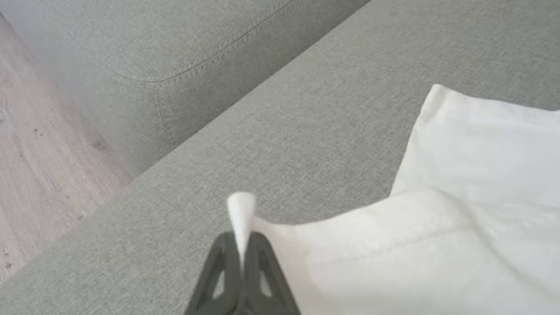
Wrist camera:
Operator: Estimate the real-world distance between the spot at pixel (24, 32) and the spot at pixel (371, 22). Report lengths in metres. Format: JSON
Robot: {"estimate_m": 0.651}
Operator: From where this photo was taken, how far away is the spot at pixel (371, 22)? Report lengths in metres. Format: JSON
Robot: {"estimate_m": 0.350}
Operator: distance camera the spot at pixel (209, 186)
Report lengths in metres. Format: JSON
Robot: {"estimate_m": 0.258}
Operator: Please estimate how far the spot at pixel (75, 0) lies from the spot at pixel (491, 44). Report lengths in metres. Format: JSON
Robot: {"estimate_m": 0.495}
